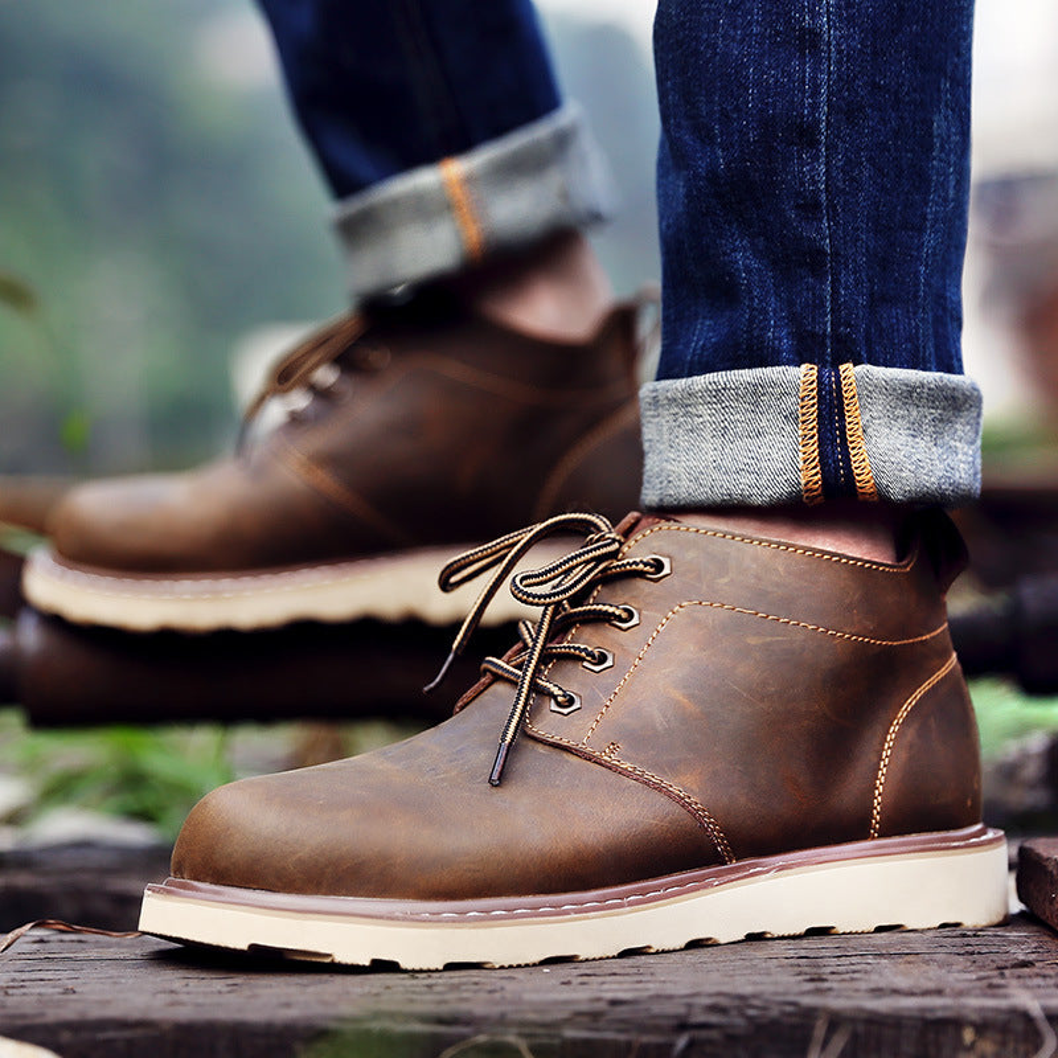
What's the range from the camera to the cuffed denim hem at pixel (810, 438) (inches)? Number only.
24.7
What's the camera's distance to the cream rubber sole at pixel (610, 913) (inches)? Number only.
23.4
How much distance lies between the spot at (546, 638) and the spot at (817, 322), point to point (inches)? Number only.
5.7
Based on this photo, what's the distance between the cuffed denim hem at pixel (810, 438) and the brown leather boot at pixel (631, 774) (inches)? Number only.
5.2
